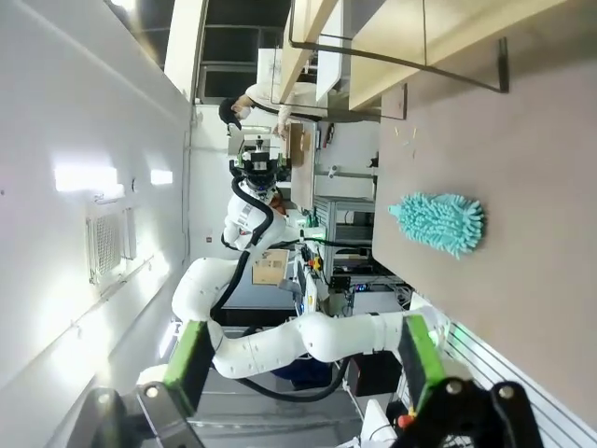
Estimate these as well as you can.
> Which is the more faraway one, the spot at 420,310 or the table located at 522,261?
The spot at 420,310 is further.
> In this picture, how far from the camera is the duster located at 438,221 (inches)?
23 in or so.
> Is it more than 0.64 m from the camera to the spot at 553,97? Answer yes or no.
no
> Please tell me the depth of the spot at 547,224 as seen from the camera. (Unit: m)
Looks like 0.38 m.
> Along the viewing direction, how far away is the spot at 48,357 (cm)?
Approximately 174 cm.
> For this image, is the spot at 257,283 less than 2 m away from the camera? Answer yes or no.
no
